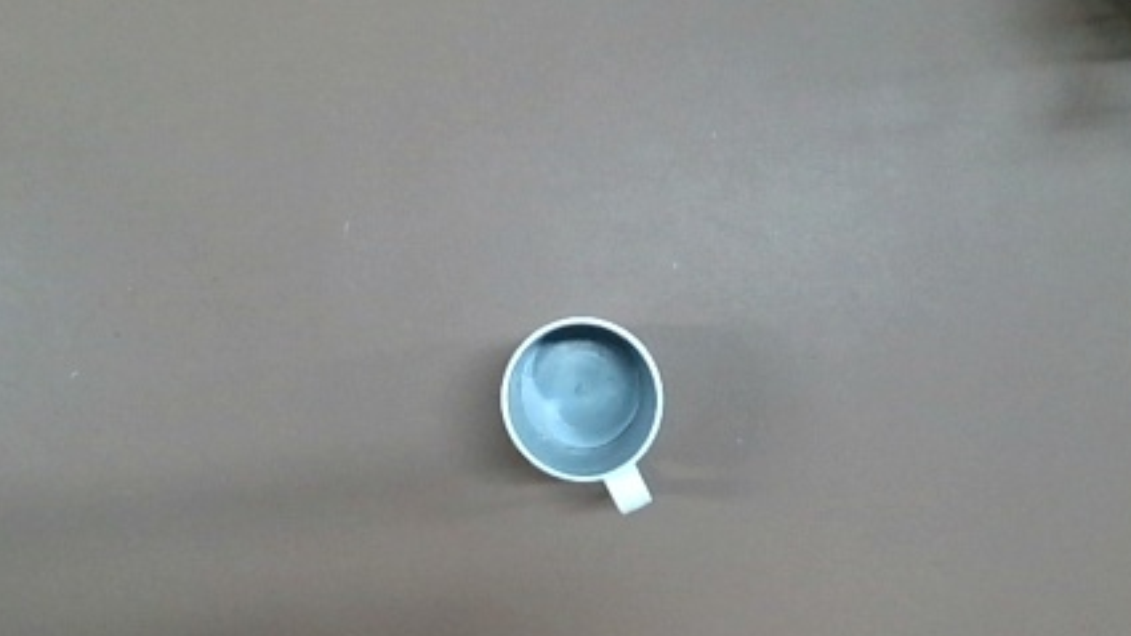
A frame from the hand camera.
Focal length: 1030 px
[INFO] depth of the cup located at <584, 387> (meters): 0.61
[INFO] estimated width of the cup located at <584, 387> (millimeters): 89
